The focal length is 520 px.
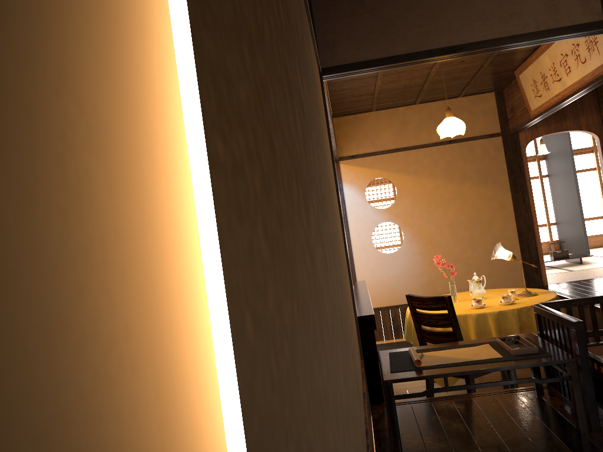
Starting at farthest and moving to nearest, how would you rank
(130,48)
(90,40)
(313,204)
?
(313,204)
(130,48)
(90,40)

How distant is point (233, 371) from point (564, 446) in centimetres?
182

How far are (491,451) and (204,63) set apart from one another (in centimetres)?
251

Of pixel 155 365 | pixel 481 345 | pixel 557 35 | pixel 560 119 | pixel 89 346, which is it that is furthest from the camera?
pixel 560 119

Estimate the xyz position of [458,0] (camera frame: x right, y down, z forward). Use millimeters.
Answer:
(930, -1245, 3093)

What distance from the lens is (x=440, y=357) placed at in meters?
2.70

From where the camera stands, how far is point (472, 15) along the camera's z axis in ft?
10.1

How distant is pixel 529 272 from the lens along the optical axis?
22.0 ft

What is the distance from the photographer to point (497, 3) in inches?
121

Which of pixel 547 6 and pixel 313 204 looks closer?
pixel 313 204

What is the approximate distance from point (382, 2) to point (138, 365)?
3.20 m

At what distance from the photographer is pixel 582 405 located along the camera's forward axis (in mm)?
2358

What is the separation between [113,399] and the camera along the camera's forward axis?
0.25 m

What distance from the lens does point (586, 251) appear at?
31.3 ft

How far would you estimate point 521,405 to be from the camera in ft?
9.18

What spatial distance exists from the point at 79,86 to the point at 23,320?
12cm

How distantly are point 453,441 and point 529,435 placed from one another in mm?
347

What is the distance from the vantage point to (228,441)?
3.20 m

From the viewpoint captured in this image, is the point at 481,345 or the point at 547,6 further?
the point at 547,6

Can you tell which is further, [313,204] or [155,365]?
[313,204]

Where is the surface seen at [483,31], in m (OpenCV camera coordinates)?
(1.07, -1.06, 3.07)

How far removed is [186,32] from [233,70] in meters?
3.24

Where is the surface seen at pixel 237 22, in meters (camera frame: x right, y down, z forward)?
(-0.05, -0.14, 0.38)
